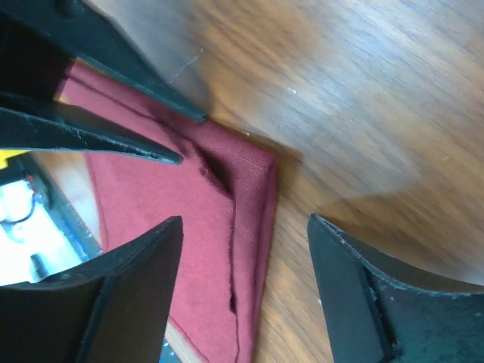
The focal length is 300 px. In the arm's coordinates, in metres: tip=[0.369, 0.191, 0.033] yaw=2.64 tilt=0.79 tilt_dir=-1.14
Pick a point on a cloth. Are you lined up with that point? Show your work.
Cloth: pixel (221, 189)
Spot straight below the gripper: (268, 206)
Error right in the picture ~ -0.032 m
Error up in the picture ~ 0.002 m
Picture right, in the arm's axes = (cos(yaw), sin(yaw)) = (cos(2.64), sin(2.64)) = (-0.877, 0.481)
Picture up, in the arm's axes = (-sin(yaw), cos(yaw)) = (-0.481, -0.877)
Move = error right * picture right + error up * picture up = -0.032 * (-0.877, 0.481) + 0.002 * (-0.481, -0.877) = (0.027, -0.017) m
Goal = tip + move = (0.369, 0.191) + (0.027, -0.017) = (0.396, 0.174) m
Distance to move = sqrt(0.027**2 + (-0.017)**2) = 0.032 m
Lined up (within 0.02 m)? 0.032 >= 0.02, so no
